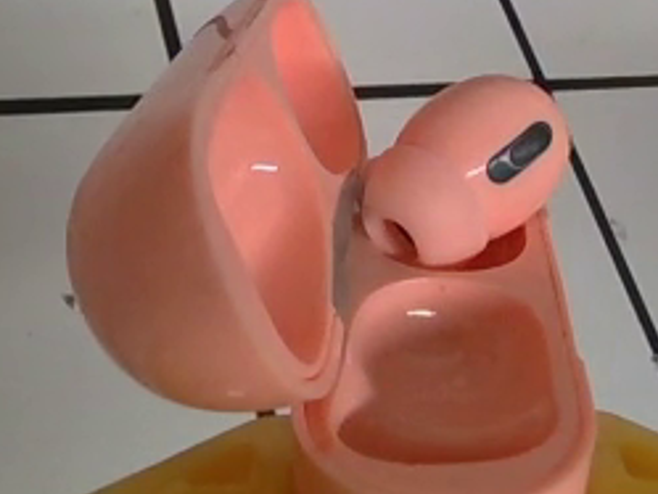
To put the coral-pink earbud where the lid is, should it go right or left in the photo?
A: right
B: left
B
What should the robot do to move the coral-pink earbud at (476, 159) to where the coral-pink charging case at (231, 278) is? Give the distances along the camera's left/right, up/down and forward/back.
17 millimeters left, then 5 millimeters down, then 34 millimeters back
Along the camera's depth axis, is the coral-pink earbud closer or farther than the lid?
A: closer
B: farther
B
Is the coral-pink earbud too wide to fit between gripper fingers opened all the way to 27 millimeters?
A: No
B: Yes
A
